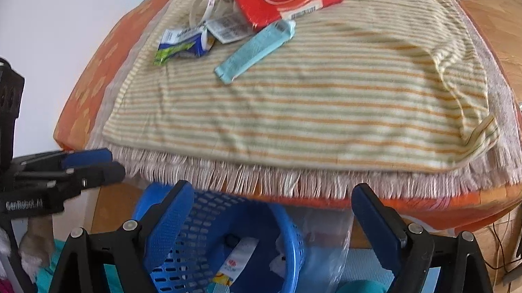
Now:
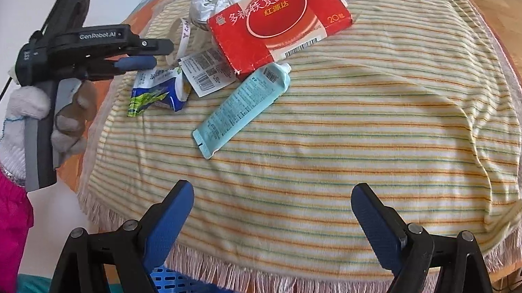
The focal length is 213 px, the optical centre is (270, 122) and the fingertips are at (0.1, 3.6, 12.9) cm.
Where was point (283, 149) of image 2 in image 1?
[289, 73]
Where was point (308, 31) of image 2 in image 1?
[309, 1]
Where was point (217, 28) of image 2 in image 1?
out of view
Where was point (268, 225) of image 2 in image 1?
[276, 126]
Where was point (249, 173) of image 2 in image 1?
[261, 91]
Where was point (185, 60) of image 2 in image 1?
[209, 22]
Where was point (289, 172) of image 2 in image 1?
[294, 88]
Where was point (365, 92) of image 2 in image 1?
[351, 40]
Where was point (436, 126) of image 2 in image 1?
[407, 61]
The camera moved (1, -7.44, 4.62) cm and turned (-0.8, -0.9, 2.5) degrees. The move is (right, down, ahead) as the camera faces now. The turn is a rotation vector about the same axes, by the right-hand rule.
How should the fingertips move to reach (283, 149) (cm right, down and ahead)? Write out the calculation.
In image 1: (289, 73)
Lens distortion: small
Without the rotation = (289, 73) rotated by (0.8, 0.9, -2.5) degrees = (290, 69)
Shift in y = 69 - 149 = -80 px
Pixels from centre = 69 - 122 = -53 px
Depth = (focal length × move down - pixels from centre × move ahead) / shift = (213 × (-7.44) - (-53) × 4.62) / (-80) = (-1584.72 - (-244.86)) / (-80) = -1339.86 / (-80) = 16.7 cm
Right of the camera = (x - centre x) × depth / focal length = (283 - 270) × 16.7 / 213 = 1.0 cm
Down from the camera = (y - centre y) × depth / focal length = (149 - 122) × 16.7 / 213 = 2.1 cm
From the fingertips = (right, down, depth) - fingertips = (1.0, 2.1, 16.7) - (0.1, 3.6, 12.9) = (0.9, -1.5, 3.8) cm
Between the fingers? no
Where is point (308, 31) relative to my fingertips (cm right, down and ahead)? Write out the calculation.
In image 1: (309, 1)
Lens distortion: too large to triangulate
Depth ≈ 18.9 cm
Right of the camera ≈ 3.7 cm
Down from the camera ≈ -8.9 cm
From the fingertips = (right, down, depth) - fingertips = (3.7, -8.9, 18.9) - (0.1, 3.6, 12.9) = (3.6, -12.5, 6.0) cm
Between the fingers? no
